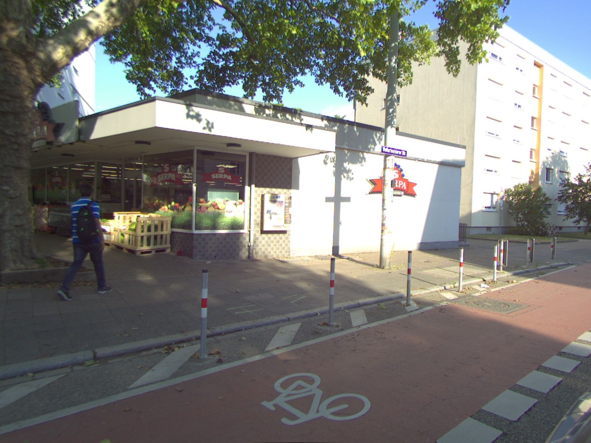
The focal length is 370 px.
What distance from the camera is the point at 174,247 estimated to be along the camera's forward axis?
1020 cm

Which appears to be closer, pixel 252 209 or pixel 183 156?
pixel 252 209

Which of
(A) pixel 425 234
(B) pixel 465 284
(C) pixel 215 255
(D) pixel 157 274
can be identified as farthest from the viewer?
(A) pixel 425 234

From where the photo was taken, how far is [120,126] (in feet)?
26.1

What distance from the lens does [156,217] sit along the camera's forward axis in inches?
383

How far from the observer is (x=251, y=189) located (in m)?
10.5

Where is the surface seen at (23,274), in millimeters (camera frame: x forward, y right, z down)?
(6191, -4580, 865)

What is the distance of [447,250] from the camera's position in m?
15.0

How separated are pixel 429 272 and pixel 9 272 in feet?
29.4

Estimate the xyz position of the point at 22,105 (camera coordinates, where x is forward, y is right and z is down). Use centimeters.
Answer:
(607, -453, -185)

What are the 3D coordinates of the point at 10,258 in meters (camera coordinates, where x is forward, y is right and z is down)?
(6.27, -4.86, 0.60)

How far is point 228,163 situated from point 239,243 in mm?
2621

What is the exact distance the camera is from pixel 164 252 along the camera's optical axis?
33.1 feet

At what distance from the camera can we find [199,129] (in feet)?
24.8

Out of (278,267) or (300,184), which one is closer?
(278,267)

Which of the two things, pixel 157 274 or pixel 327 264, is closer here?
pixel 157 274

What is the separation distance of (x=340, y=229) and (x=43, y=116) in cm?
925

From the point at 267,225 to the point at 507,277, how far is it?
6.64 metres

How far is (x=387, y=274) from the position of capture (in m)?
8.98

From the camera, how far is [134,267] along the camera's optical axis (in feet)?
27.0

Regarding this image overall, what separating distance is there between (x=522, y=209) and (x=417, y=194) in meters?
17.4

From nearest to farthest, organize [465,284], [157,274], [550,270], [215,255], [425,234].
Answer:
[157,274]
[465,284]
[215,255]
[550,270]
[425,234]

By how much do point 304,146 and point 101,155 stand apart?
24.5ft
